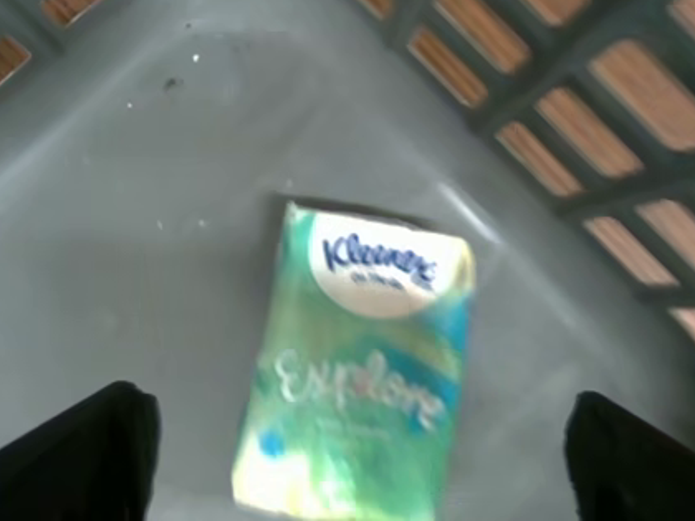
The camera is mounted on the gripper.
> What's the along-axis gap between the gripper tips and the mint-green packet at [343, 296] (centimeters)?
4.8 cm
